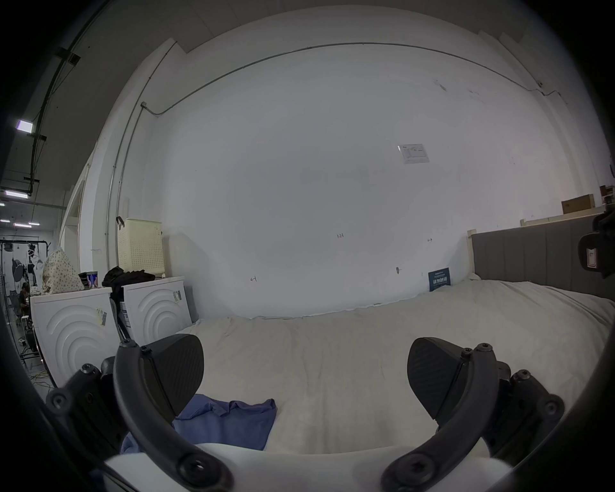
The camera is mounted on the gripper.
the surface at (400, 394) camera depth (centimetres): 30
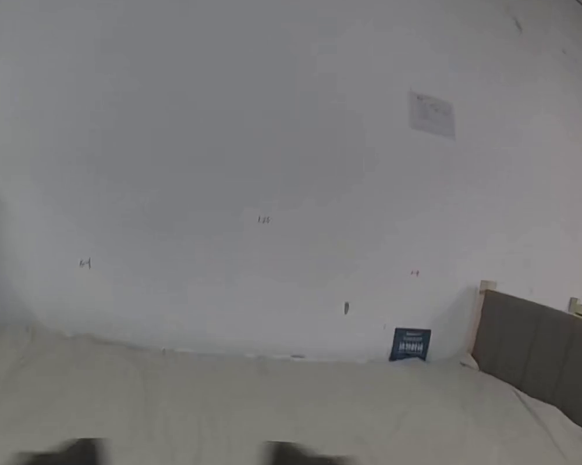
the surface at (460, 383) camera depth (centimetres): 86
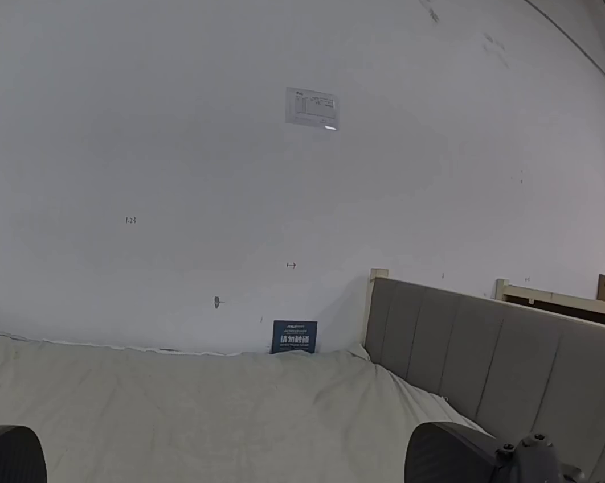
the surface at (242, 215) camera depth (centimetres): 118
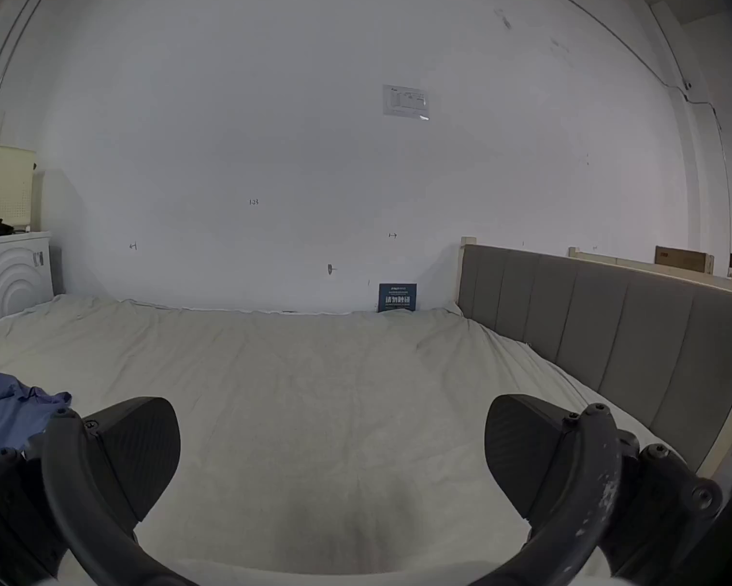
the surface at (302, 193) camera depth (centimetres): 108
